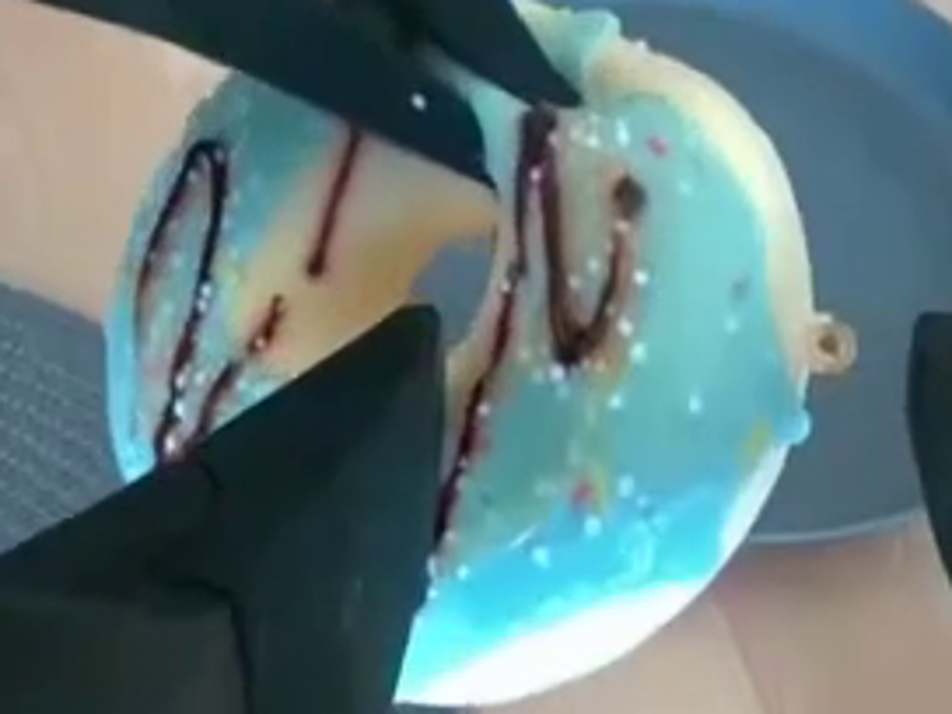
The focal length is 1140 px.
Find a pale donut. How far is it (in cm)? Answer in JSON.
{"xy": [628, 421], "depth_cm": 10.1}
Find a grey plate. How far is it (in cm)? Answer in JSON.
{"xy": [946, 225], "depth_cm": 30.0}
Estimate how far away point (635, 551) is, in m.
0.101
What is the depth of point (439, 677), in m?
0.104
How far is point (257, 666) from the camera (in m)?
0.061
